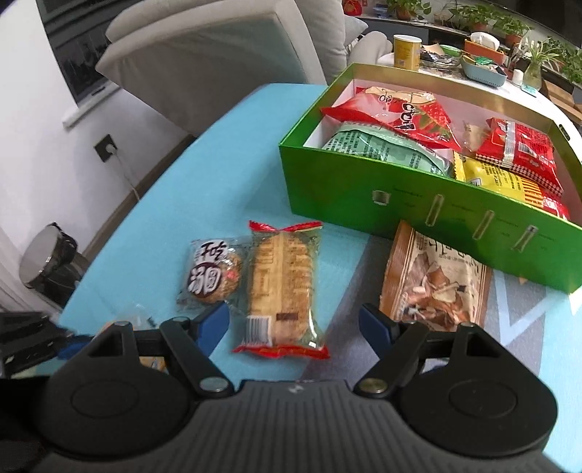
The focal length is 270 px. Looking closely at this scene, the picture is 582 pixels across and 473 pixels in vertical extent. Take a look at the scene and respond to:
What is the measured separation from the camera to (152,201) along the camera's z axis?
259mm

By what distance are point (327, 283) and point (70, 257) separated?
823 mm

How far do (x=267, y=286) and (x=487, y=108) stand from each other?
0.312 m

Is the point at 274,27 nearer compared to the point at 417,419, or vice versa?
the point at 417,419

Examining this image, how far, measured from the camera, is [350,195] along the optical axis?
178 millimetres

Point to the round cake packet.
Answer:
(213, 271)

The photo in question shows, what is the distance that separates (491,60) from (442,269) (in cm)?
101.9

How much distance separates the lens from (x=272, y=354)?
0.145m

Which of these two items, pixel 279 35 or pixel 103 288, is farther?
pixel 279 35

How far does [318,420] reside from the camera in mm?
45

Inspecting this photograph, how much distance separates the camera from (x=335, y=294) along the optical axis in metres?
0.176

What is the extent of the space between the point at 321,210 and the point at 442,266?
0.321 ft

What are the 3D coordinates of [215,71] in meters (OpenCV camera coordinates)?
(-0.150, -0.328, 0.432)

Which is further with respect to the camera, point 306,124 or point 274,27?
point 274,27

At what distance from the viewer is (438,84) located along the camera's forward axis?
0.240 metres

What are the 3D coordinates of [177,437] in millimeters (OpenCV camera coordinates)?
(-21, 36, 37)

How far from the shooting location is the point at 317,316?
0.169 metres

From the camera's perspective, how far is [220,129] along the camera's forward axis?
325mm

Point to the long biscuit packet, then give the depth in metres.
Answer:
[281,287], 0.159 metres
